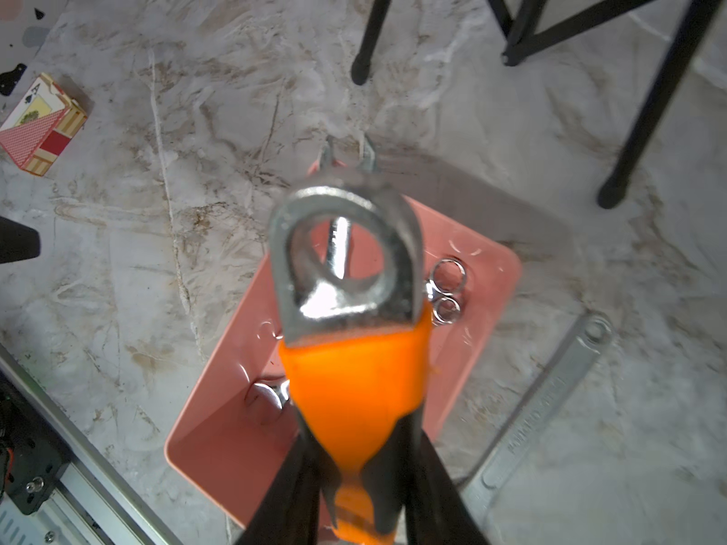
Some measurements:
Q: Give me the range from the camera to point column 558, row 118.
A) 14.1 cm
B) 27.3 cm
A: B) 27.3 cm
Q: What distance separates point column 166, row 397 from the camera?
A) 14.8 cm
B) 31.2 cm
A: B) 31.2 cm
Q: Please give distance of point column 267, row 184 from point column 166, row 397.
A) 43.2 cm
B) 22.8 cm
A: B) 22.8 cm
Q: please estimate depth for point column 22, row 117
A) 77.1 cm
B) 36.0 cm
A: B) 36.0 cm
